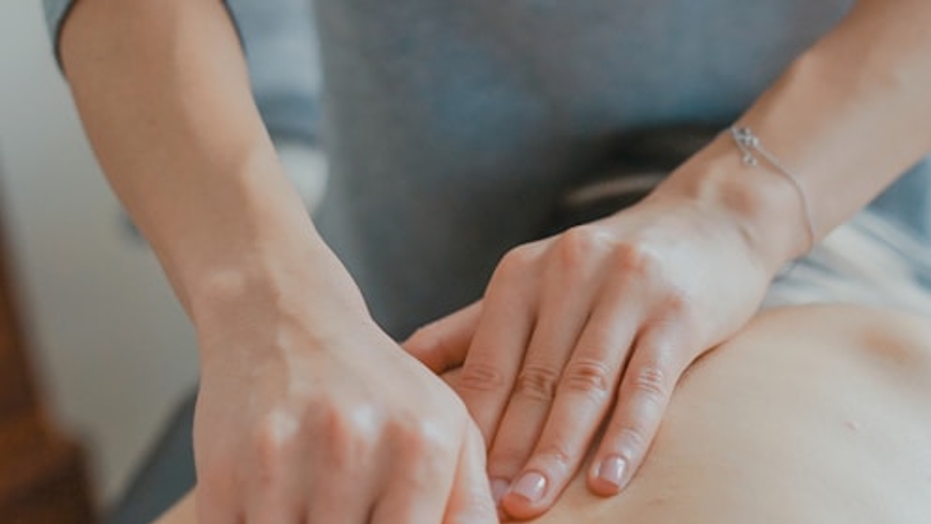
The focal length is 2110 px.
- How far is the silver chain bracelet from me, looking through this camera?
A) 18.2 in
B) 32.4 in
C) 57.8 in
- B) 32.4 in
